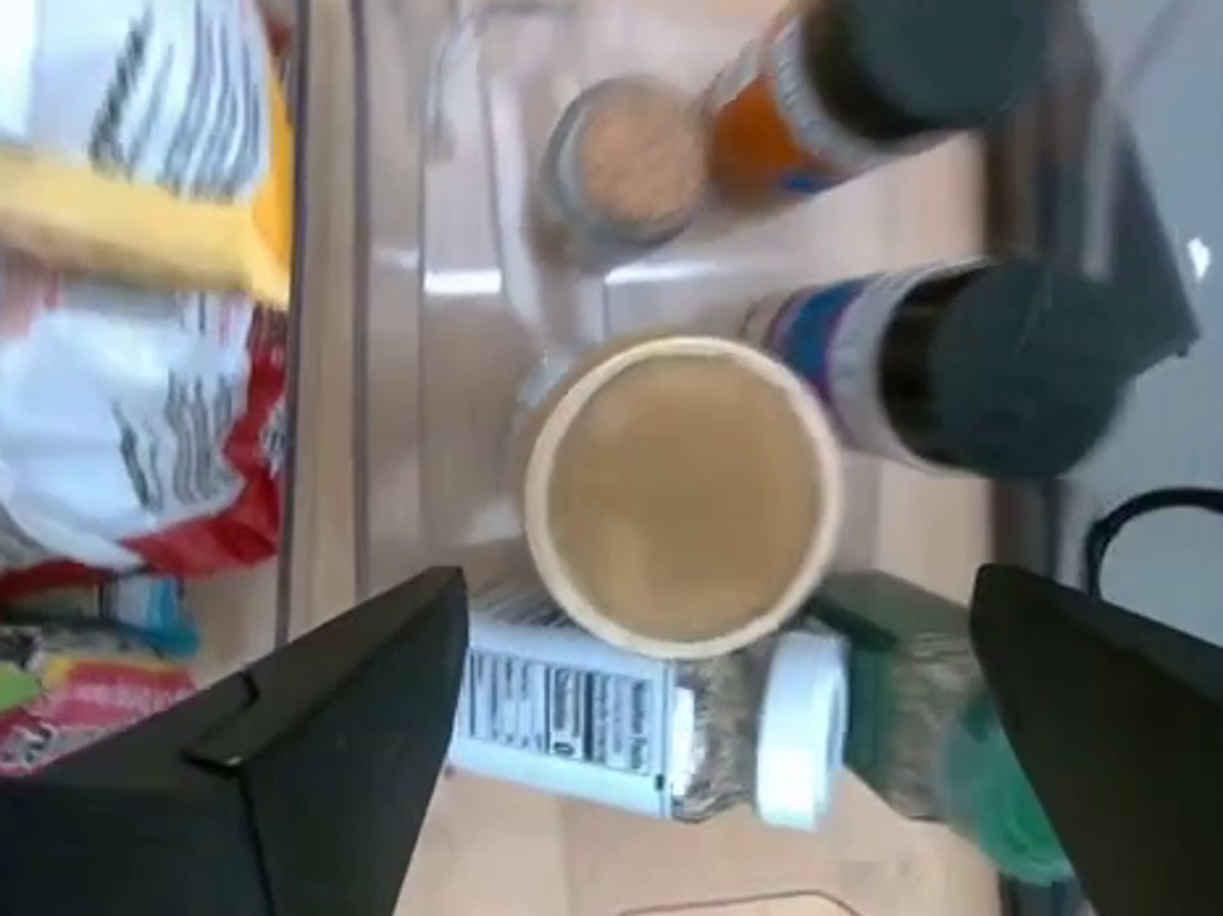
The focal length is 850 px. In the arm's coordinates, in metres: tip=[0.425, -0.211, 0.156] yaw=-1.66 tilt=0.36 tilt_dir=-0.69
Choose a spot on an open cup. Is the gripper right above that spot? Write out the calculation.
Open cup: at (679, 496)
Spot straight below the gripper: (644, 543)
Error right in the picture ≈ 0.007 m
Error up in the picture ≈ 0.009 m
Picture right, in the arm's axes = (cos(yaw), sin(yaw)) = (cos(-1.66), sin(-1.66)) = (-0.089, -0.996)
Picture up, in the arm's axes = (-sin(yaw), cos(yaw)) = (0.996, -0.089)
Move = error right × picture right + error up × picture up = 0.007 × (-0.089, -0.996) + 0.009 × (0.996, -0.089) = (0.008, -0.008) m
New position = tip + move = (0.425, -0.211) + (0.008, -0.008) = (0.433, -0.219) m
Distance to move = √(0.008² + (-0.008)²) = 0.011 m
Lined up (within 0.02 m)? 0.011 < 0.02, so yes
